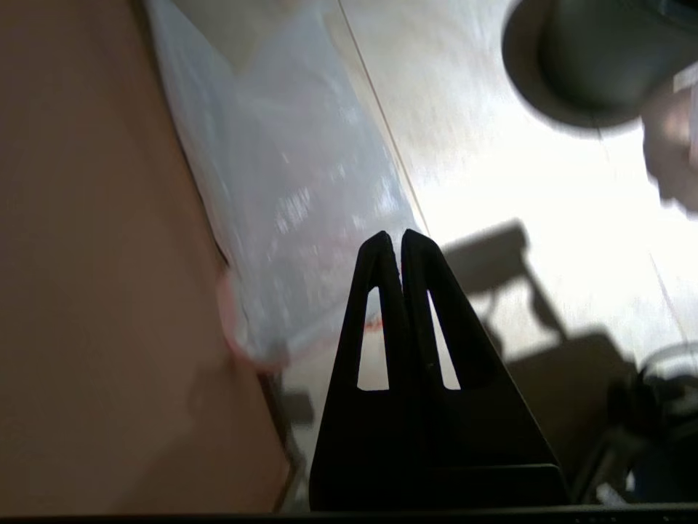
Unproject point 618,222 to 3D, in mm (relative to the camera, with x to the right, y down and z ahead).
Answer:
(429, -63, 744)

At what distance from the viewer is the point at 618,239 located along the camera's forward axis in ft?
2.435

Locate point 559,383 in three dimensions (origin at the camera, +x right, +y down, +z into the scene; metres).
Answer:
(0.325, 0.188, 0.721)

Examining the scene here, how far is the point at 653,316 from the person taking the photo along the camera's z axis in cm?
73.5

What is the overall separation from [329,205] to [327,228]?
36 millimetres

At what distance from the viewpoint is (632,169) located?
746 mm

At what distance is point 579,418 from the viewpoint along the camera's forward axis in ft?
2.335

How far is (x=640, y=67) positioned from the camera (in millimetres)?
593

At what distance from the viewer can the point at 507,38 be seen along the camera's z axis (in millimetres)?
755

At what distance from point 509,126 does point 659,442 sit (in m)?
0.491

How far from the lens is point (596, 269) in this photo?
739 mm

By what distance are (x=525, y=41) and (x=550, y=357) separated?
504 millimetres

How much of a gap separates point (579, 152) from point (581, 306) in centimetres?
24.5

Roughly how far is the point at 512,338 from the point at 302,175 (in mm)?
413

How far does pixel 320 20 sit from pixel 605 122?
482mm

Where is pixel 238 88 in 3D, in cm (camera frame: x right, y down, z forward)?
(-17.3, -27.2, 74.8)

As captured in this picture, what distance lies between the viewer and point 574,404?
0.716 metres

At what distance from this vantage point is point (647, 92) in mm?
677
